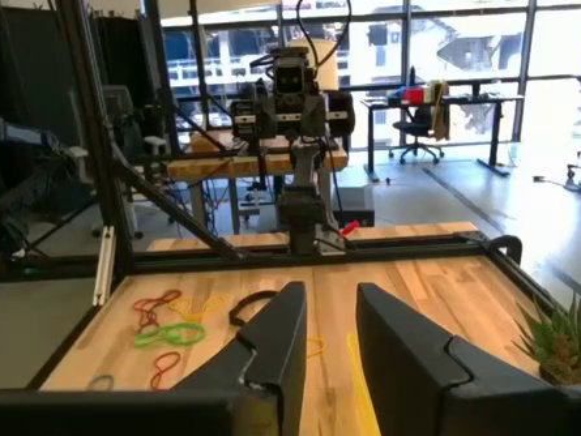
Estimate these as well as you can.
How big is the gap between the gripper tips and the small potted plant at (579, 360), in metres? Digits only.
0.425

